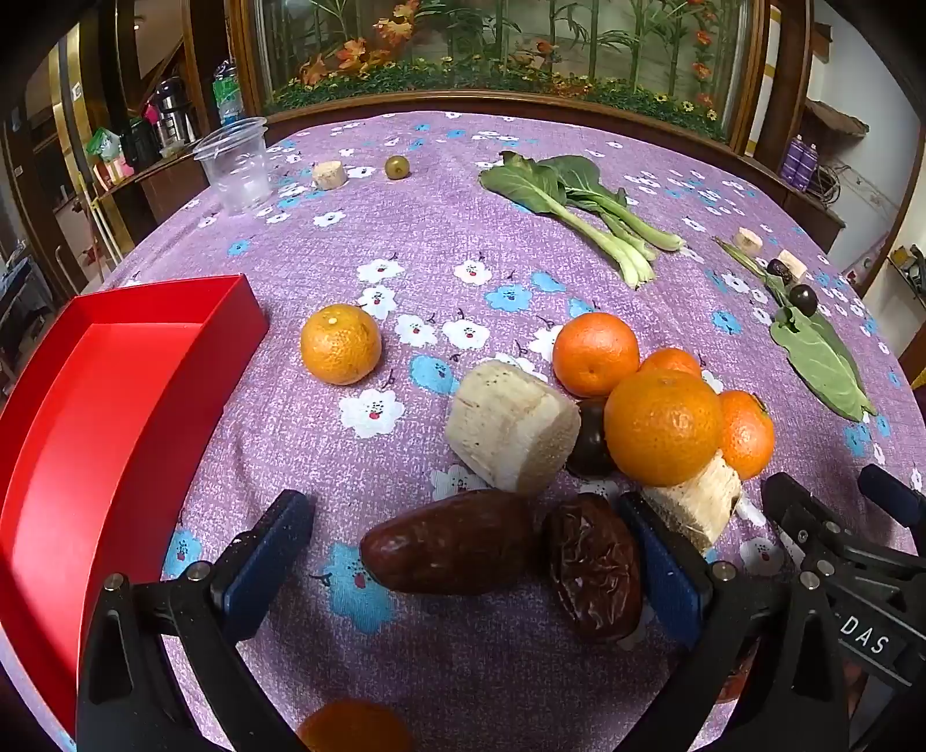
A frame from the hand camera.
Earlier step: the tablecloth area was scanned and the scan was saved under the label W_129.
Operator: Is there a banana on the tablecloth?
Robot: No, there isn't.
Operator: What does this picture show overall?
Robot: A gripper is over a table with a purple flowered cloth, where fruit, leafy greens, pale cut chunks, a clear cup and a red box are laid out.
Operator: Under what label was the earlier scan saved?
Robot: The scan was saved under the label W_129.
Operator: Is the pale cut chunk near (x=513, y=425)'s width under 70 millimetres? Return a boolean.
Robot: true
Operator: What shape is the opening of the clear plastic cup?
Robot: Round
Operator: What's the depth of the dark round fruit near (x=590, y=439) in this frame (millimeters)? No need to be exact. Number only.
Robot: 108
